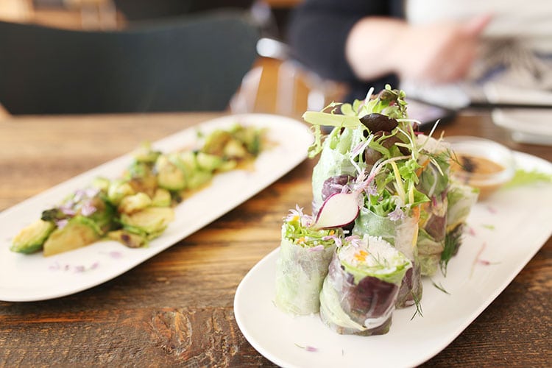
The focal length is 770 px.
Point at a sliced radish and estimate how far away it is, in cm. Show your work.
Location: (338, 210)
Edge pixels: (314, 226), (358, 198)
Size in pixels = sqrt((358 - 314)**2 + (226 - 198)**2) = 52 px
Physical size ~ 3.3 cm
Distance = focal length * physical size / size in pixels = 770 * 3.3 / 52 = 48.9 cm
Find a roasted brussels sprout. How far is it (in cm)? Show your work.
Location: (72, 235)
Edge pixels: (44, 248), (96, 225)
Size in pixels = sqrt((96 - 44)**2 + (248 - 225)**2) = 57 px
Physical size ~ 4.3 cm
Distance = focal length * physical size / size in pixels = 770 * 4.3 / 57 = 58.1 cm
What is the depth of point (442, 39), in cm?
86.1
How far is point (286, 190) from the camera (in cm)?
68.6
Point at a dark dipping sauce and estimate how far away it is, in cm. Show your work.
Location: (478, 173)
Edge pixels: (453, 160), (501, 185)
Size in pixels = sqrt((501 - 453)**2 + (185 - 160)**2) = 54 px
Physical size ~ 4.6 cm
Distance = focal length * physical size / size in pixels = 770 * 4.6 / 54 = 65.6 cm
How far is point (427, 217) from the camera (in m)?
0.517
